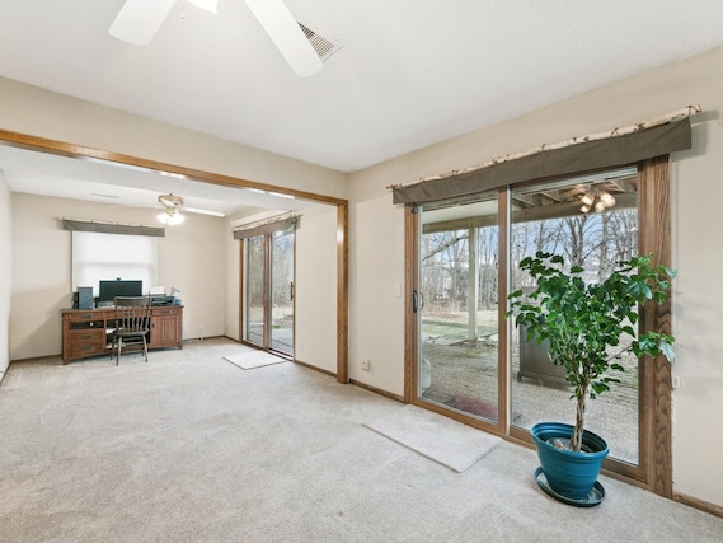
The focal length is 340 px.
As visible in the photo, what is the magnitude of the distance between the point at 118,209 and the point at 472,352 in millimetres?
6036

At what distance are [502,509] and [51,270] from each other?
257 inches

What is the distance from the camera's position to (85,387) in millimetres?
3865

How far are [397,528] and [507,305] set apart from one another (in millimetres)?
1681

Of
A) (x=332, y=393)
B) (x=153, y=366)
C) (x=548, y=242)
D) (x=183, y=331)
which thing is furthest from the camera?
(x=183, y=331)

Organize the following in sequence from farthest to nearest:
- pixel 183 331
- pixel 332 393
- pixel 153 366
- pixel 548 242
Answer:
pixel 183 331 > pixel 153 366 > pixel 332 393 > pixel 548 242

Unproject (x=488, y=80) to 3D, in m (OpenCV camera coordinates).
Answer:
(0.79, -1.18, 2.10)

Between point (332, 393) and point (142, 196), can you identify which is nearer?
point (332, 393)

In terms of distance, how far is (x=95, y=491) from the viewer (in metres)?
2.02

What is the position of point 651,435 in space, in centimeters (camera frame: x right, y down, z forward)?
(169, 95, 196)

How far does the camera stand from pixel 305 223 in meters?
4.81

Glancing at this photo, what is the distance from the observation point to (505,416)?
262 centimetres

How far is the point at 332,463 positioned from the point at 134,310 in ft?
14.2

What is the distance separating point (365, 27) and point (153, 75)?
1354mm

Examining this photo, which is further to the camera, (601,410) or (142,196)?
(142,196)

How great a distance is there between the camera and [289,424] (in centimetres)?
291

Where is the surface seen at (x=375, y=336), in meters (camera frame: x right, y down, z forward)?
(0.16, 0.70, 3.69)

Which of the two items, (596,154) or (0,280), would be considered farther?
(0,280)

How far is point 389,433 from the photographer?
2710mm

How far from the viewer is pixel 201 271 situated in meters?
6.63

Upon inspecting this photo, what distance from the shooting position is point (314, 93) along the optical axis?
2279mm

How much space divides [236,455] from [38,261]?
4961 millimetres

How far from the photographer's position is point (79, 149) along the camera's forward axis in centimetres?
236
